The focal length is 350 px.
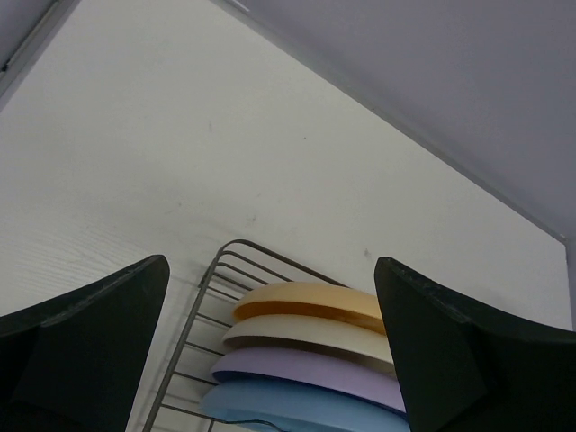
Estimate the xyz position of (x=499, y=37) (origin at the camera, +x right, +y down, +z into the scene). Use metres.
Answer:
(0.300, -0.258, 0.486)

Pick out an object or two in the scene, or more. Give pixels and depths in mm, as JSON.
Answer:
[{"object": "blue plate", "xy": [297, 405], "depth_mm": 232}, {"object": "yellow-orange plate", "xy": [306, 301], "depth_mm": 266}, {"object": "cream plate", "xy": [306, 333], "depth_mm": 254}, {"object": "purple plate", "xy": [306, 369], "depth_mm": 243}]

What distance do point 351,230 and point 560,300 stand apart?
0.596 meters

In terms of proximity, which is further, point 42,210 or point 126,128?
point 126,128

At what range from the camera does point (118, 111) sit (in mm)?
402

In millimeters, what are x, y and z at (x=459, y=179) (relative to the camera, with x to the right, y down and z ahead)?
(351, -84, 701)

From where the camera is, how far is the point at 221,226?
0.428 meters

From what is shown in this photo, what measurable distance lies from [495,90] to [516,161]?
0.667 ft

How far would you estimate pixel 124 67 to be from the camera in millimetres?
419

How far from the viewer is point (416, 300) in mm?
105

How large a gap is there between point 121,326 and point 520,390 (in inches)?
4.03

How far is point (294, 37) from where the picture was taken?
0.567 m

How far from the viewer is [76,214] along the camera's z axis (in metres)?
0.355

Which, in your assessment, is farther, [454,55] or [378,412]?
[454,55]

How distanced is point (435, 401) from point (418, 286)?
3.1cm

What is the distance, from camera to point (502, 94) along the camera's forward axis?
0.567 metres

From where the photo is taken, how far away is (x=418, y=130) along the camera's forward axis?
26.58 inches

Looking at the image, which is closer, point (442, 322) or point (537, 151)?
point (442, 322)
